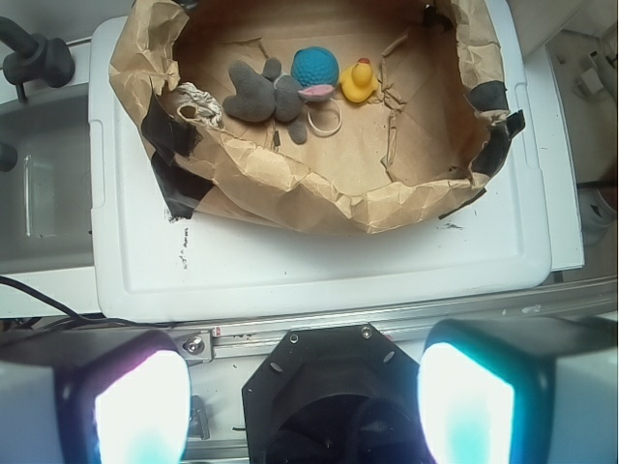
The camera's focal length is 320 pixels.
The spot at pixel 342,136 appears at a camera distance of 28.8 cm.
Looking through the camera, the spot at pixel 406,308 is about 29.2 cm away.
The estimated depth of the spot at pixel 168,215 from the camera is 29.2 cm.
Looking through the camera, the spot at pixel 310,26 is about 29.0 cm away.
